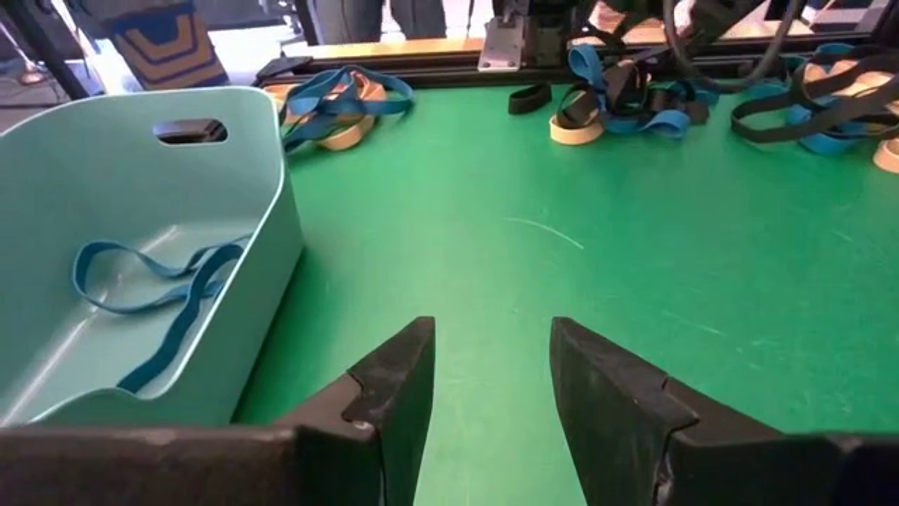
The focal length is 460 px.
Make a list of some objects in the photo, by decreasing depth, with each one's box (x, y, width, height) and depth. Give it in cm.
black strap: [508, 83, 44, 32], 49.1 cm
blue strap: [284, 65, 129, 85], 49.0 cm
beige strap: [264, 72, 124, 78], 48.3 cm
blue strap: [746, 80, 42, 20], 47.0 cm
blue strap: [815, 42, 39, 13], 45.7 cm
black strap: [603, 60, 46, 57], 44.5 cm
black strap: [556, 82, 44, 47], 44.4 cm
beige strap: [549, 111, 55, 35], 44.0 cm
beige strap: [803, 60, 96, 55], 39.9 cm
blue strap: [787, 105, 80, 50], 39.4 cm
black strap: [732, 52, 167, 91], 37.5 cm
light green plastic bin: [0, 87, 302, 340], 36.2 cm
blue strap: [117, 243, 126, 151], 30.8 cm

